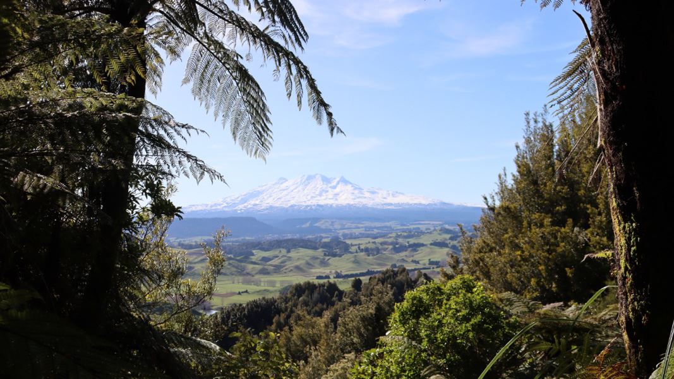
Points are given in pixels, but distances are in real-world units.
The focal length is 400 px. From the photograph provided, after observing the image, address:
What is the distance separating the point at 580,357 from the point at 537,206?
12.0m

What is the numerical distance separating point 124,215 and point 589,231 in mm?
10621

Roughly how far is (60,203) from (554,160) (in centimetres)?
1355

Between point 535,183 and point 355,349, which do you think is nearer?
point 535,183

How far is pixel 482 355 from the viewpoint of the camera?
5285 millimetres

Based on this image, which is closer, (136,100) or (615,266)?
(615,266)

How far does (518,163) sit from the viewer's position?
13.2m

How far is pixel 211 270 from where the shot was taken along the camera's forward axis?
386 inches

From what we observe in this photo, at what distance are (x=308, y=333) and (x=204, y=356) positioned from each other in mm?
29675

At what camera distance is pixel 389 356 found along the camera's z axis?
571 centimetres

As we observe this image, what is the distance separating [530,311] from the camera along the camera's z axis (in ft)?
17.3

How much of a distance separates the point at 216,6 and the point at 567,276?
10593 millimetres

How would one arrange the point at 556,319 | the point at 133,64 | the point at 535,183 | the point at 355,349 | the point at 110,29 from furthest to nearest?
the point at 355,349
the point at 535,183
the point at 133,64
the point at 110,29
the point at 556,319

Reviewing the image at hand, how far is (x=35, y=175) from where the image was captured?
167cm

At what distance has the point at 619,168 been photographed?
133 cm

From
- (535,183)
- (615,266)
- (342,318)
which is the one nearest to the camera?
(615,266)

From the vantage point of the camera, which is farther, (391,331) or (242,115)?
(391,331)

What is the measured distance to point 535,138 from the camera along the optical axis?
47.7 ft

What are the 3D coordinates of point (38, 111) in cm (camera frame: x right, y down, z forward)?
(-132, -35, 177)

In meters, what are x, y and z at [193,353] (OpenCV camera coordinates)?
(-1.04, 1.19, 2.89)

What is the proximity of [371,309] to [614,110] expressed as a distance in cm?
1825

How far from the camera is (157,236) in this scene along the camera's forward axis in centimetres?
830

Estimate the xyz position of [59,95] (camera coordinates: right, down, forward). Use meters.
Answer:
(-1.49, -0.51, 2.14)
